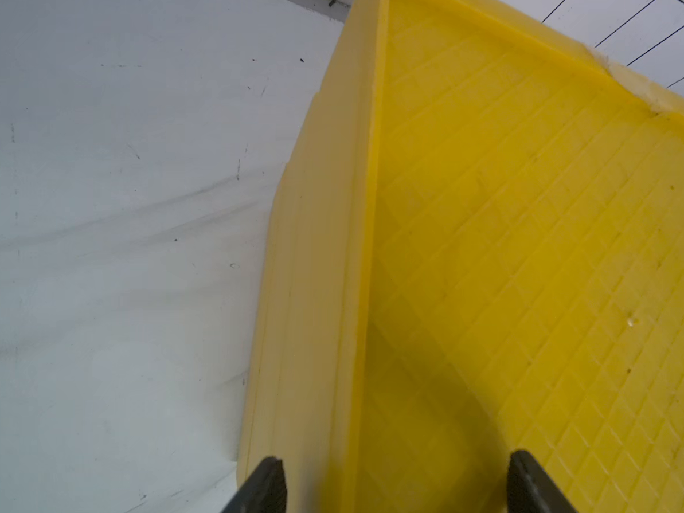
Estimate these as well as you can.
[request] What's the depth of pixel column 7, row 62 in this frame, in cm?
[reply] 27.8 centimetres
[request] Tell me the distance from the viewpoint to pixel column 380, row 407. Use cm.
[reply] 8.7 centimetres
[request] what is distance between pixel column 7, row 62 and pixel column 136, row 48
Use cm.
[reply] 7.5 centimetres
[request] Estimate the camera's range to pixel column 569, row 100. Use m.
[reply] 0.126 metres
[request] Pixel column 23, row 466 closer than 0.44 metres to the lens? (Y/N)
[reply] Y
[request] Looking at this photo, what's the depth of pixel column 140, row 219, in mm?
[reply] 284 millimetres
